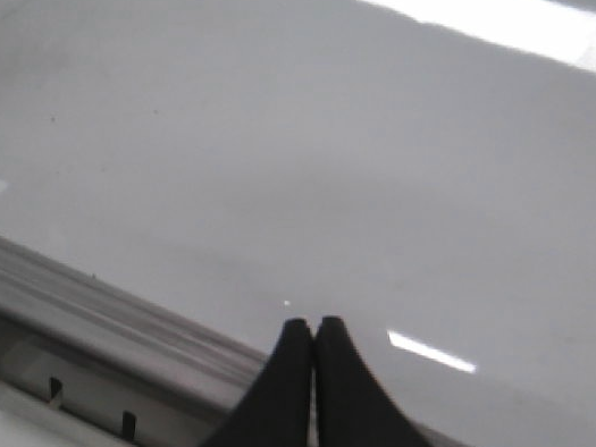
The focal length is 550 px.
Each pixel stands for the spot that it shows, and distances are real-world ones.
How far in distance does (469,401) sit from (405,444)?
98 millimetres

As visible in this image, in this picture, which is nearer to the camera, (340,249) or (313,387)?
(313,387)

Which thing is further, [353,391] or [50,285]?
[50,285]

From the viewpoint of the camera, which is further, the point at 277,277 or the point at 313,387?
the point at 277,277

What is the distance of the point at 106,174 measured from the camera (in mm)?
177

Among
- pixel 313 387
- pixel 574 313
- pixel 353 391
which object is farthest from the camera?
pixel 574 313

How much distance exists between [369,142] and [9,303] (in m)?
0.12

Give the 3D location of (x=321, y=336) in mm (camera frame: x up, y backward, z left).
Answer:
(-22, -111, -5)

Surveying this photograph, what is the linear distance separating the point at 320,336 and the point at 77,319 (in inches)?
3.65

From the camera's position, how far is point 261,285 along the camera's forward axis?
0.17 meters

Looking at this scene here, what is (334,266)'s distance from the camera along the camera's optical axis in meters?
0.17

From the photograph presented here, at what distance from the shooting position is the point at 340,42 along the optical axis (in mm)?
172

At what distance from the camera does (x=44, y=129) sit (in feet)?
0.59

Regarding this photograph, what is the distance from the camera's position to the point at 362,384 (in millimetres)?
89

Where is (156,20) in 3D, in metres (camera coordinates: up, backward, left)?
(0.065, -0.179, 0.045)

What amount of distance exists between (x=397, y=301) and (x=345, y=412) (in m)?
0.08

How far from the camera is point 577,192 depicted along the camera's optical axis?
0.16m

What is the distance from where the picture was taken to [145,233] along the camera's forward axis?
0.572 feet

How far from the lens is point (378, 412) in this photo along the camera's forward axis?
0.08 m

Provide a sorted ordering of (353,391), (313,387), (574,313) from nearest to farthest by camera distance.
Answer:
(353,391), (313,387), (574,313)

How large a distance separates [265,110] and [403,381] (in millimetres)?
92

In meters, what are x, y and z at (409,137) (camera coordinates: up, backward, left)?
(0.026, -0.168, -0.034)

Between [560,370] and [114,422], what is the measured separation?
0.22 m
